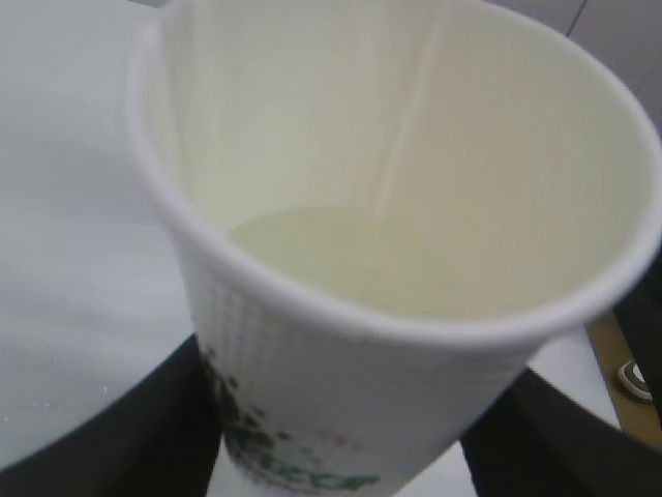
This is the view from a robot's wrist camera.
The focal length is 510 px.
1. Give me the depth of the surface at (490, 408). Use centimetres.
about 9.6 centimetres
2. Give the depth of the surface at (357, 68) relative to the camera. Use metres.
about 0.110 metres
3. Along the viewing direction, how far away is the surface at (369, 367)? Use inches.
about 2.4 inches
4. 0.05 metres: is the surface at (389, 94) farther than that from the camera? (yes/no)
yes
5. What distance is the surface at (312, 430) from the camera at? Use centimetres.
about 7.7 centimetres
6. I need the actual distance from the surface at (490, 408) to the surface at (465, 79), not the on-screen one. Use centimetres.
about 6.4 centimetres
